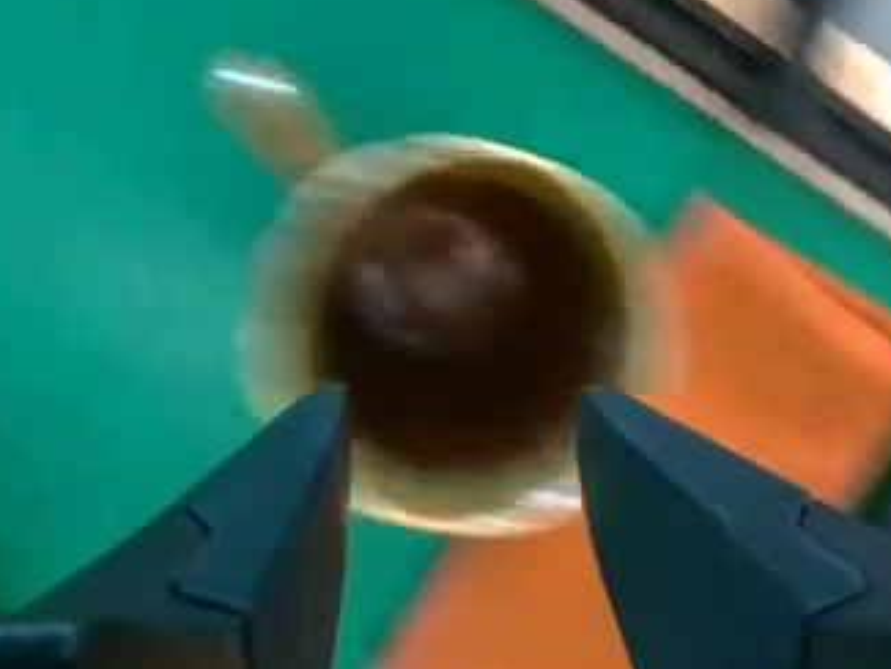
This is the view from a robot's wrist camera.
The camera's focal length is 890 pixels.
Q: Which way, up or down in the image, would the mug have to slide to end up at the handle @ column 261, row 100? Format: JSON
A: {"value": "up"}
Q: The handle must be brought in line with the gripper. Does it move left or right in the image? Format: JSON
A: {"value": "right"}
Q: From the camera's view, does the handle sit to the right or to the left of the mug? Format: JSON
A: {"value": "left"}
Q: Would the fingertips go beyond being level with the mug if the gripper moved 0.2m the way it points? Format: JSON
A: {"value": true}
